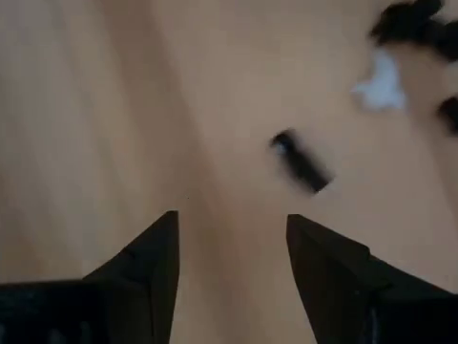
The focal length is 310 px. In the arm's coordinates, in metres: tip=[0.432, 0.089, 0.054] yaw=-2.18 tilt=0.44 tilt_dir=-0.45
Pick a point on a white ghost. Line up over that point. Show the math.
White ghost: at (382, 91)
Spot straight below the gripper: (248, 220)
Offset right in the picture: about 0.069 m
Offset up in the picture: about 0.065 m
Picture right, in the arm's axes = (cos(yaw), sin(yaw)) = (cos(-2.18), sin(-2.18)) = (-0.572, -0.820)
Picture up, in the arm's axes = (-sin(yaw), cos(yaw)) = (0.820, -0.572)
Move = offset right * picture right + offset up * picture up = 0.069 * (-0.572, -0.820) + 0.065 * (0.820, -0.572) = (0.014, -0.094) m
Target = tip + move = (0.432, 0.089) + (0.014, -0.094) = (0.446, -0.005) m
Length of the move = sqrt(0.014^2 + (-0.094)^2) = 0.095 m
Lined up before the move (within 0.02 m)? 0.095 >= 0.02, so no
